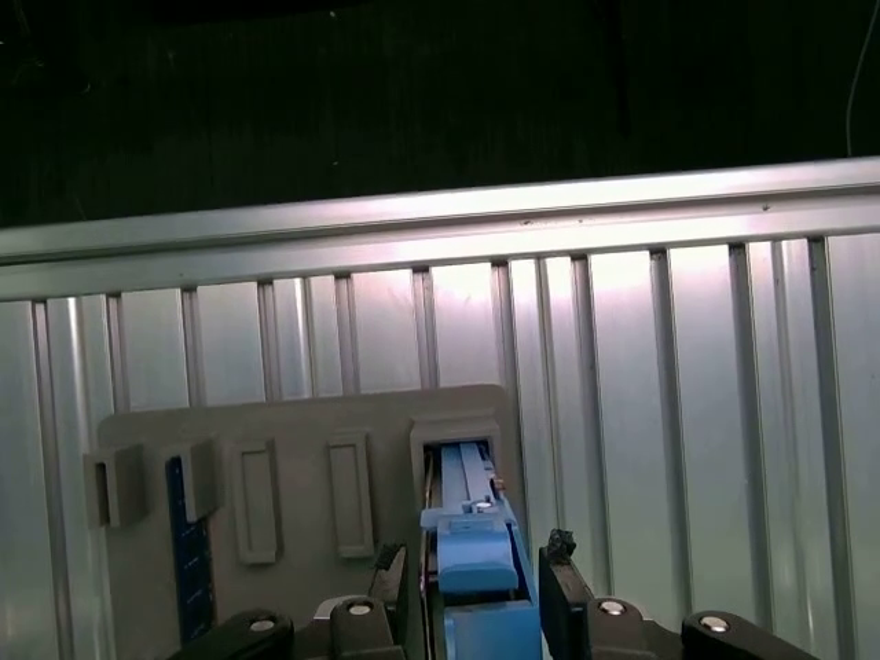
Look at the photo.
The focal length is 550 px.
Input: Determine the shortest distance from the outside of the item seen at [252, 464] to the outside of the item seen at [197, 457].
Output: 9mm
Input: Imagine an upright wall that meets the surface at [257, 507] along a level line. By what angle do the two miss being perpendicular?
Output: 4 deg
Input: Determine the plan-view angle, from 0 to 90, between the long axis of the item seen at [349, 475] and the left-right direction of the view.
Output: 86 deg
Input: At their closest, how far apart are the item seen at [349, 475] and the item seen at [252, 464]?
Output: 26mm
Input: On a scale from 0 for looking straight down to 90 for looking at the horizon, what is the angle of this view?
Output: 1 deg
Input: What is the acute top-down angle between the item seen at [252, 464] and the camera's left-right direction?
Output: 85 deg
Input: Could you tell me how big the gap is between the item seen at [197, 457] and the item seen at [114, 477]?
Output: 22mm
